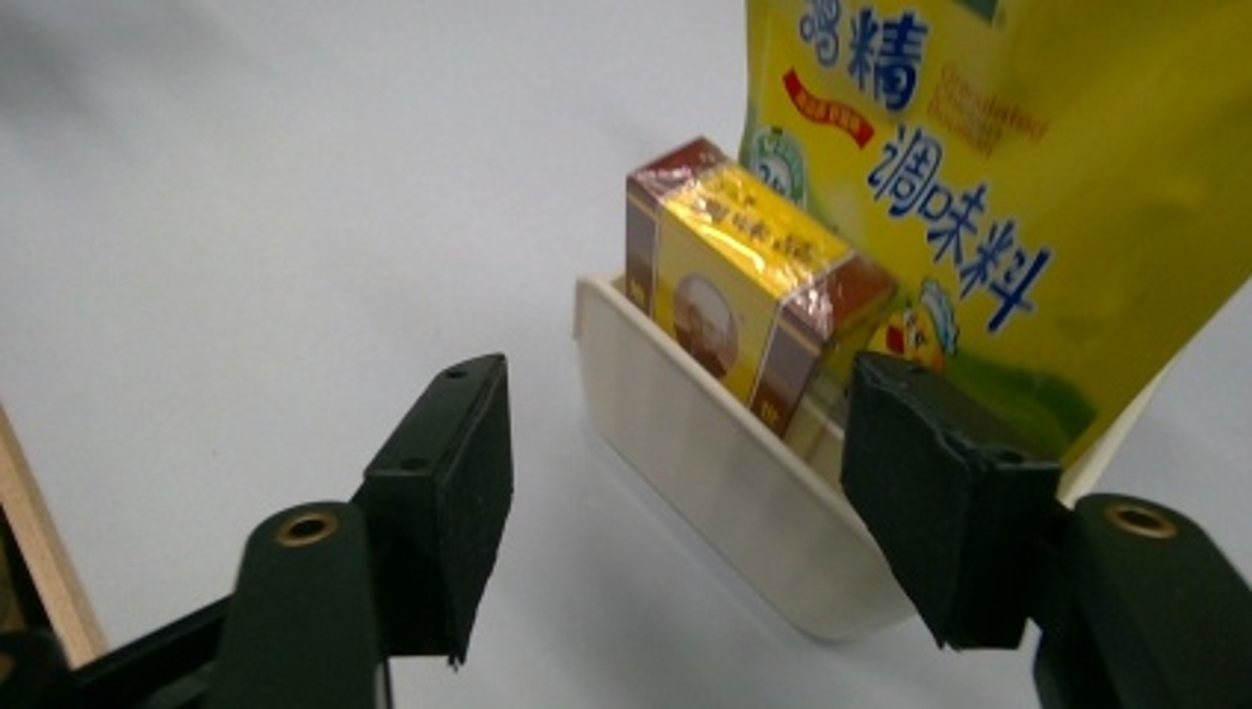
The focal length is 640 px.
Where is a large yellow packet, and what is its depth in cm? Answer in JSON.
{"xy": [1011, 137], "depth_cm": 12.2}
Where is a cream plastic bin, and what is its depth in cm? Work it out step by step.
Location: (772, 515)
Edge pixels: (576, 320), (881, 625)
Size in the image = sqrt((881 - 576)^2 + (625 - 320)^2) = 431 px
Physical size ≈ 11.6 cm
Depth = focal length * physical size / size in the image = 640 * 11.6 / 431 = 17.2 cm
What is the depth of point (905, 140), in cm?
15.1
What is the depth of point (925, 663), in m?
0.204
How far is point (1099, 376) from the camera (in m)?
0.114
